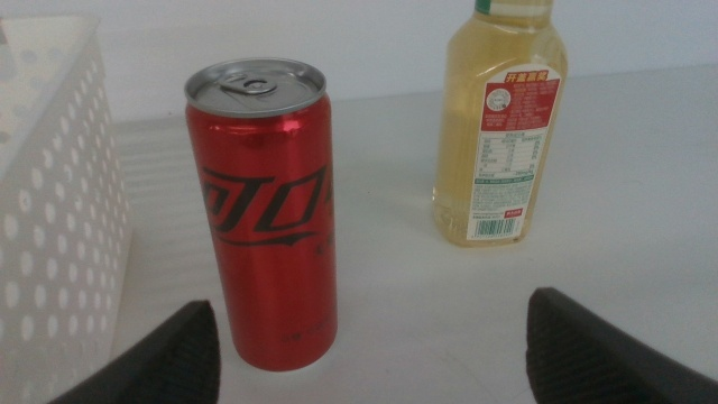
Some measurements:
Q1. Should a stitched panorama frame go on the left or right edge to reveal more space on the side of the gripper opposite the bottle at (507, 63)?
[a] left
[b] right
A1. [a] left

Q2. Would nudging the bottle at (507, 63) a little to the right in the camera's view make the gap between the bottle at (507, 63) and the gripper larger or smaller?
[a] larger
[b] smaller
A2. [a] larger

